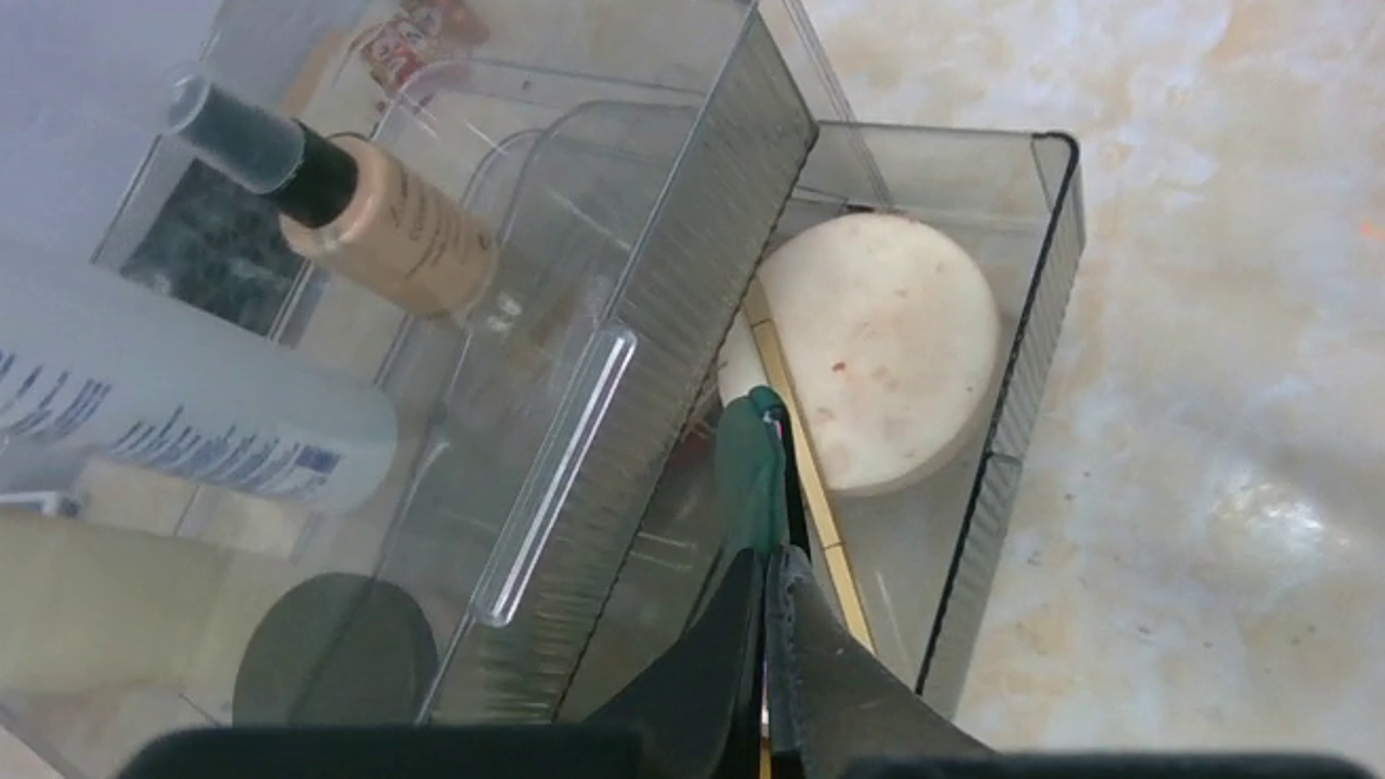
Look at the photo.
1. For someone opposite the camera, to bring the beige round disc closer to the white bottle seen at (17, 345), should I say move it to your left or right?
right
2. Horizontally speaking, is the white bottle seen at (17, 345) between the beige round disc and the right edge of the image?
no
